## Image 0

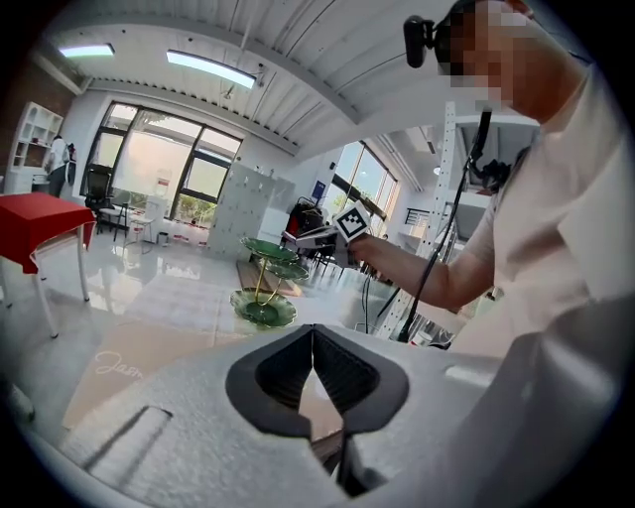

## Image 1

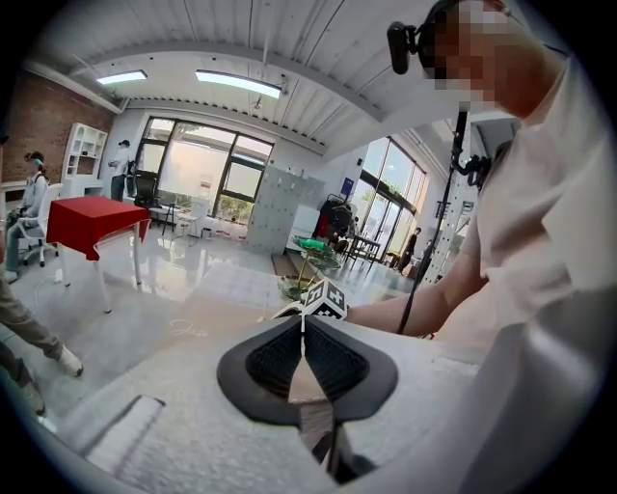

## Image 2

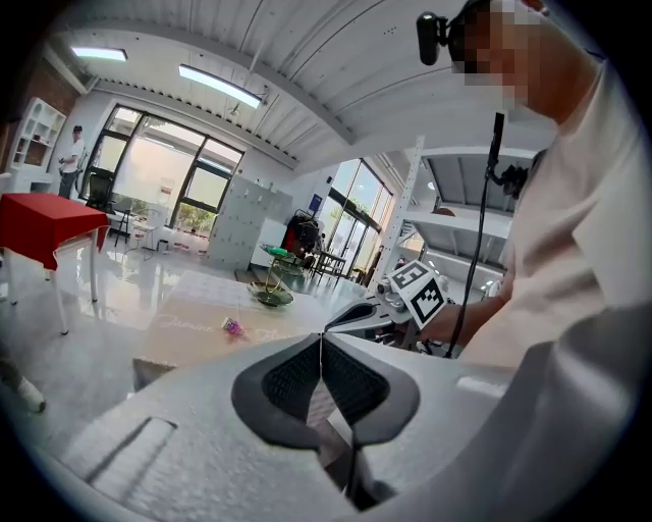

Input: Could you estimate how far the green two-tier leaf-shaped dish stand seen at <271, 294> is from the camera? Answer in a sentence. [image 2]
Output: Its depth is about 0.80 m.
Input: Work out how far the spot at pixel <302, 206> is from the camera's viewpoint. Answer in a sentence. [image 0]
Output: The depth is 3.32 m.
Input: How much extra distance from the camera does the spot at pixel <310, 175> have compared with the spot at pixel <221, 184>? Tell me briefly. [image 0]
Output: Just about 0.72 m.
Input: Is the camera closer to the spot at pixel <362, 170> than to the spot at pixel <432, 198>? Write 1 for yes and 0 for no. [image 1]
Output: 1
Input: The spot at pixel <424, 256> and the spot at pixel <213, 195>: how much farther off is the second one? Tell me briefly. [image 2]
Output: Estimated 1.73 m.
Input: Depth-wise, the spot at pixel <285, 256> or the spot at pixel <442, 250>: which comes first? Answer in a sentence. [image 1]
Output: The spot at pixel <442, 250> is the nearer one.
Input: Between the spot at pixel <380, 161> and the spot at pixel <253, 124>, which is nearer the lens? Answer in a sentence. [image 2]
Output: The spot at pixel <253, 124> is closer to the camera.
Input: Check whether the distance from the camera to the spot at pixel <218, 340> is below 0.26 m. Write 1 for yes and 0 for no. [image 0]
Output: 0
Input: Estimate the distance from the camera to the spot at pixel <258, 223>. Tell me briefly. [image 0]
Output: 2.87 m from the camera.
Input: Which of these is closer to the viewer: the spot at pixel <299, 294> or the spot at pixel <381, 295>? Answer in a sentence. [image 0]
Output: The spot at pixel <299, 294> is closer.
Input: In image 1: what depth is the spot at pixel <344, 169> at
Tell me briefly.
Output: 3.59 m or so.
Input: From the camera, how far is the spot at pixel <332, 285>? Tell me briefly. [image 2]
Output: 4.15 m or so.
